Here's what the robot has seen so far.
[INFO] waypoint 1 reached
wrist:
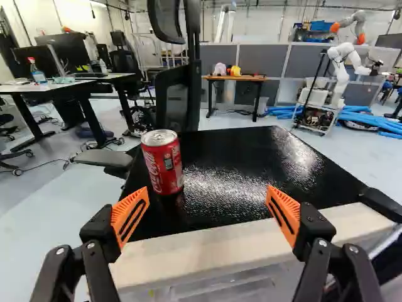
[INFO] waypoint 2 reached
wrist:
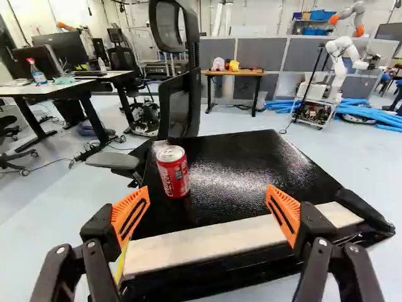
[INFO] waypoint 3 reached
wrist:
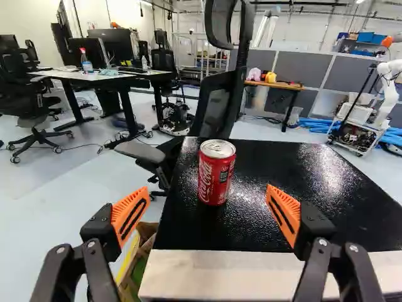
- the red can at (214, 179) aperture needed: 5 cm
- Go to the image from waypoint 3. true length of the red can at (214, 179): 12 cm
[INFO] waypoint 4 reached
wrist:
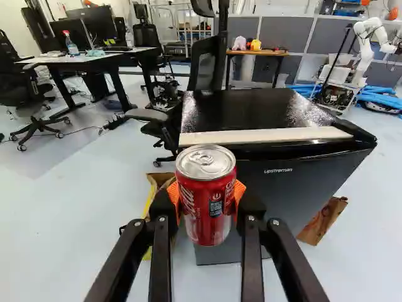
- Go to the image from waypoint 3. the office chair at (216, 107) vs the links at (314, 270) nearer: the links
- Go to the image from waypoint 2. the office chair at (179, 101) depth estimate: 66 cm
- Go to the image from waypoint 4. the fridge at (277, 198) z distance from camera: 46 cm
